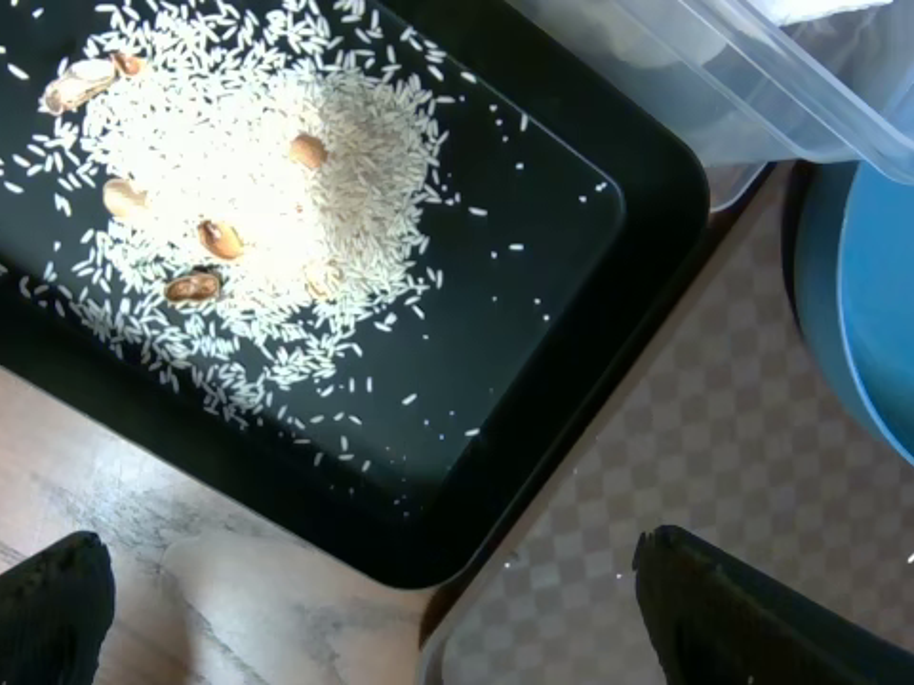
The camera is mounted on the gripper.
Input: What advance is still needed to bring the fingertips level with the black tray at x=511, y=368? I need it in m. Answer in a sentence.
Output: In the gripper's forward direction, the gap from the tips to the black tray at x=511, y=368 measures 0.154 m.
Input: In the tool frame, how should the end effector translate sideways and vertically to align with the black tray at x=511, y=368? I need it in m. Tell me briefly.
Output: Go 0.059 m right and 0.049 m down.
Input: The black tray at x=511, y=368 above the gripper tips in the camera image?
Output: Yes.
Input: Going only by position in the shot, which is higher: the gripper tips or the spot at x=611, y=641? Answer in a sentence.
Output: In the shot, the gripper tips appear higher than the spot at x=611, y=641.
